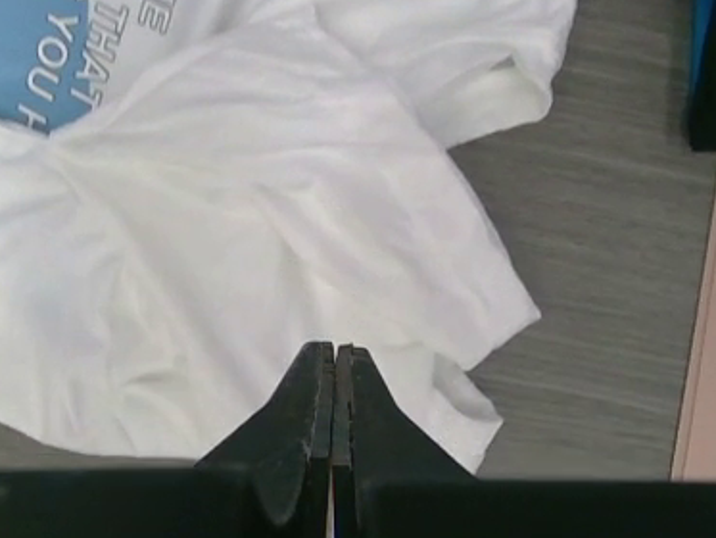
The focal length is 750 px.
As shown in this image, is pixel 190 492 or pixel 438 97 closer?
pixel 190 492

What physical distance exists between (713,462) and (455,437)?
0.103m

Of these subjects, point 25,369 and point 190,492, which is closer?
point 190,492

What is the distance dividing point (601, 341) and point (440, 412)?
0.070 m

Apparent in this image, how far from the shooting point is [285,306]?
0.894 feet

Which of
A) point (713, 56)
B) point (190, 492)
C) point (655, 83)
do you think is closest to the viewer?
point (190, 492)

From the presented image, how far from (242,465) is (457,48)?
0.228m

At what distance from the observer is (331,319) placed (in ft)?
0.894

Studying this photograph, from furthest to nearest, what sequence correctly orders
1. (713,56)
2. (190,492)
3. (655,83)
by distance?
(655,83) > (713,56) > (190,492)

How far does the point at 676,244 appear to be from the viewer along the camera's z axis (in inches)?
11.45

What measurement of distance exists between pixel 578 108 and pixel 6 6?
221 mm

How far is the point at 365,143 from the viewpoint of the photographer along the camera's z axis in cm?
26.6

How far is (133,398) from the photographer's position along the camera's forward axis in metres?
0.278

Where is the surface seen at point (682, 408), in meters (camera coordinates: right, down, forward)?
(0.125, 0.054, 0.289)

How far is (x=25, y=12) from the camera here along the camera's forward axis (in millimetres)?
280

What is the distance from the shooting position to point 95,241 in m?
0.277

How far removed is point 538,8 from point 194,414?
0.196 meters

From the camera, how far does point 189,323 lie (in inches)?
10.87

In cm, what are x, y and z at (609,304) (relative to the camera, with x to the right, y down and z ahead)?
(9.7, 1.4, 28.9)

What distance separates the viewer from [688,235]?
291 mm

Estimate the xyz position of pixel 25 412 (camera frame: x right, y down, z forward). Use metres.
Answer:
(-0.124, 0.053, 0.277)

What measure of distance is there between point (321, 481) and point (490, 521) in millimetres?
50
